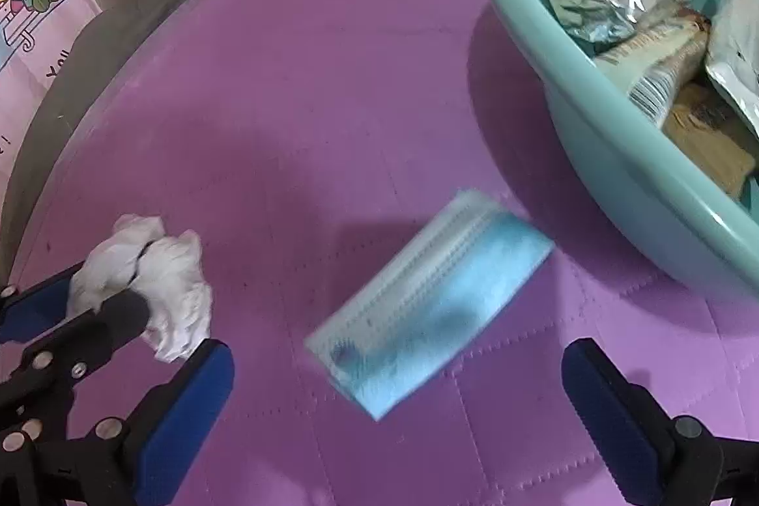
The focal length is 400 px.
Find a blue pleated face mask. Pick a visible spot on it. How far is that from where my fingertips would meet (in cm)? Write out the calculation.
Where the fingertips would meet: at (403, 336), depth ≈ 12.9 cm
Blue pleated face mask: at (438, 293), depth ≈ 12.4 cm
Ahead = object depth - fingertip depth = 12.4 - 12.9 = -0.5 cm
Right of the fingertips ≈ 1.1 cm
Down from the fingertips ≈ -1.6 cm
Straight-line distance = √(ahead² + right² + down²) = √((-0.5)² + 1.1² + (-1.6)²) = 2.0 cm
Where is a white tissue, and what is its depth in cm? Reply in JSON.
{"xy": [159, 267], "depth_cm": 12.6}
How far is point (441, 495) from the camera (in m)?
0.129
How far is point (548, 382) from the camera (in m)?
0.141
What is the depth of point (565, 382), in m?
0.104
